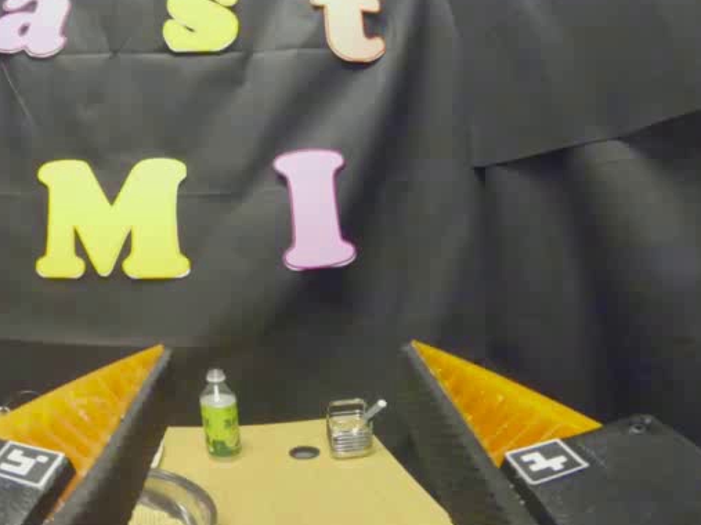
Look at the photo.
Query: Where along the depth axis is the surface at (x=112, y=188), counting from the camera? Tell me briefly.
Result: Looks like 35.0 in.
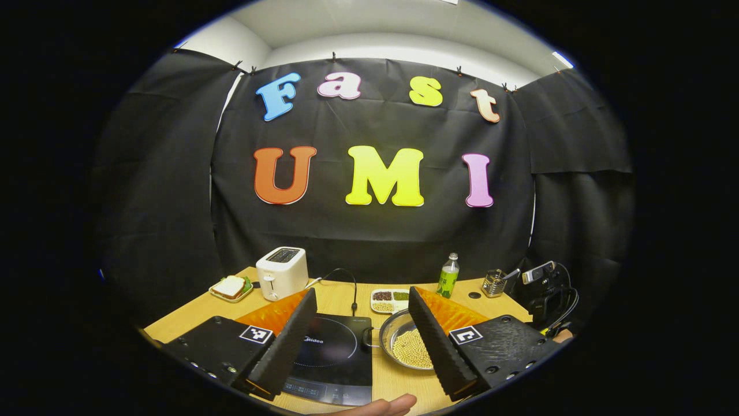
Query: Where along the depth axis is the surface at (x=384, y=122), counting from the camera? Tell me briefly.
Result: Looks like 30.1 in.
